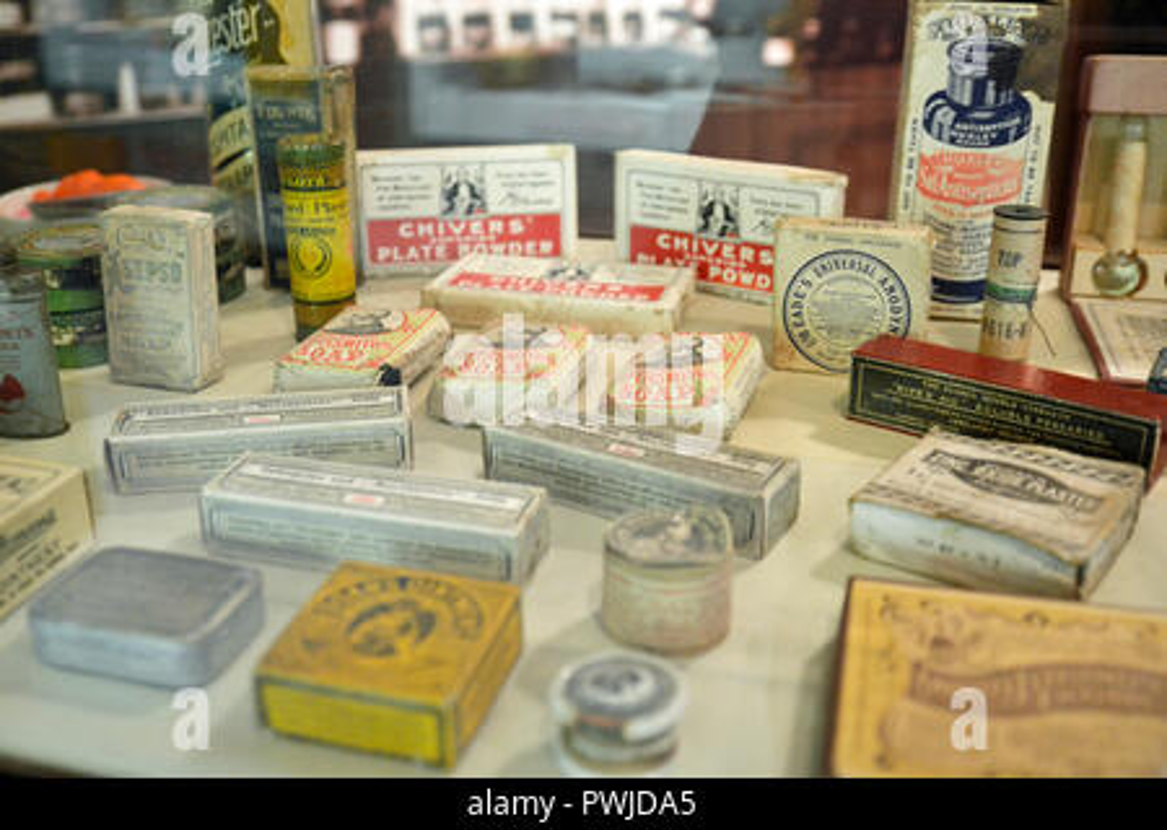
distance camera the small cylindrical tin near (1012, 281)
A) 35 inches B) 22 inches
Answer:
A
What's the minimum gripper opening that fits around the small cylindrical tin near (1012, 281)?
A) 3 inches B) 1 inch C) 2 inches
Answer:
B
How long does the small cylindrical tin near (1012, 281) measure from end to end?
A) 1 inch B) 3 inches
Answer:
B
